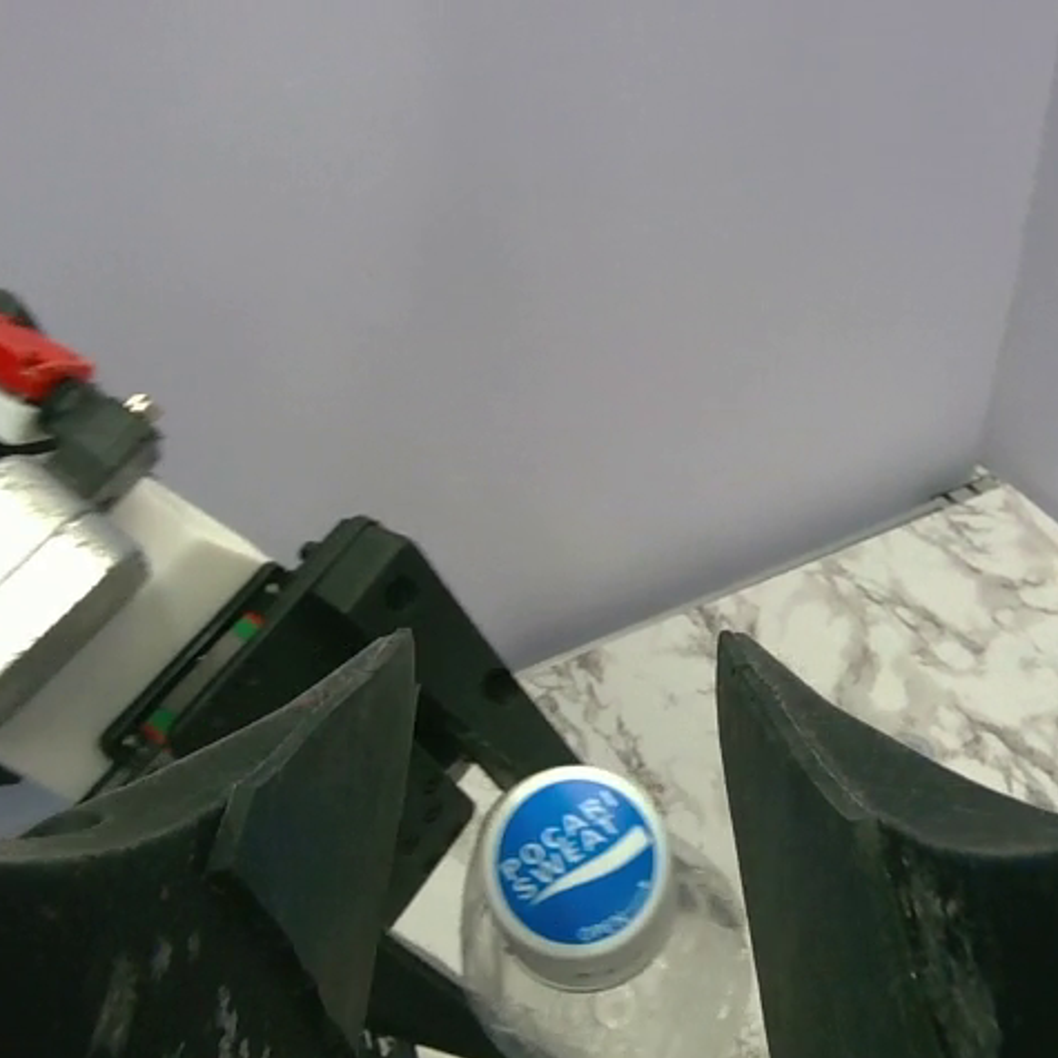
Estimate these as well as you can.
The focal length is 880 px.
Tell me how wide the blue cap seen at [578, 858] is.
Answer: about 0.028m
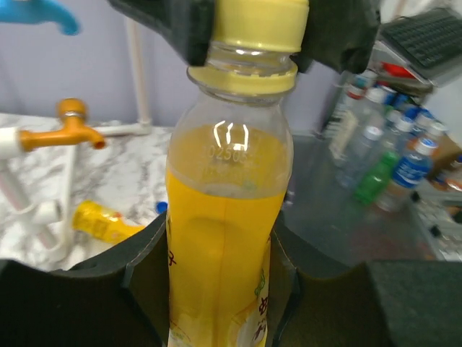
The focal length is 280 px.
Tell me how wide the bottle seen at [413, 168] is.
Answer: about 0.064m
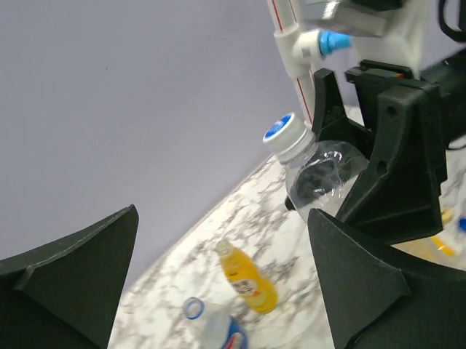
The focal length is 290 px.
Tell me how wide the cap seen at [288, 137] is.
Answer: about 0.030m
